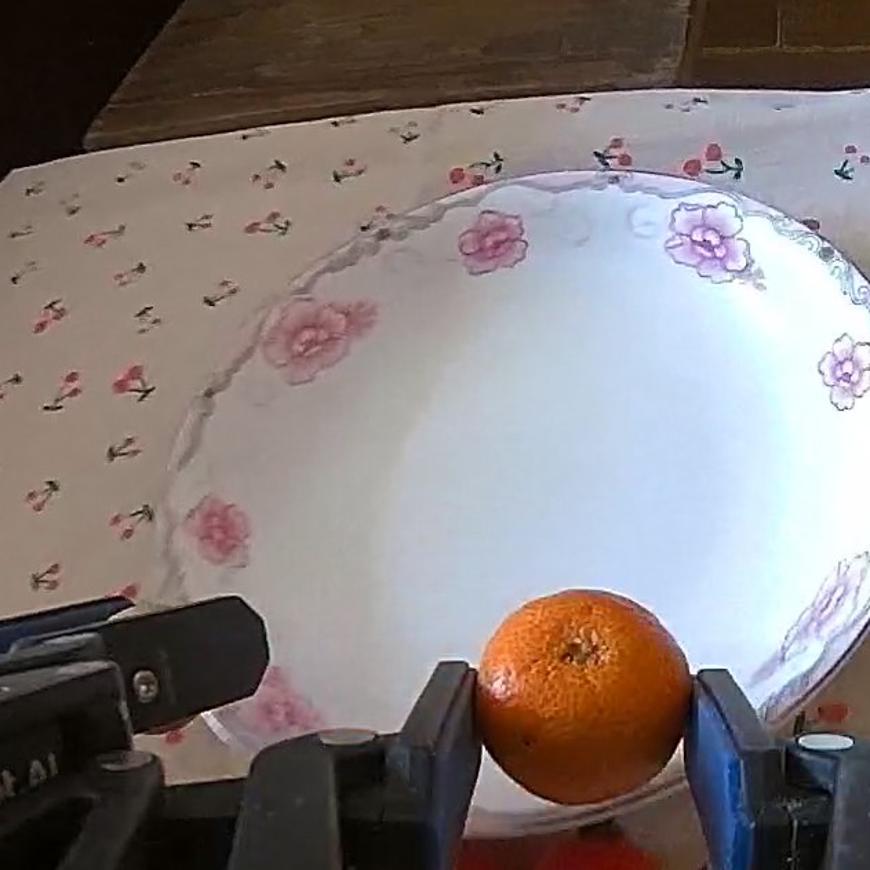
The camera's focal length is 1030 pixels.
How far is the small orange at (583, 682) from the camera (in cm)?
14.0
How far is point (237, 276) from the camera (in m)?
0.343
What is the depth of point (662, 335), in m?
0.272
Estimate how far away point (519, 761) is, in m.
0.133
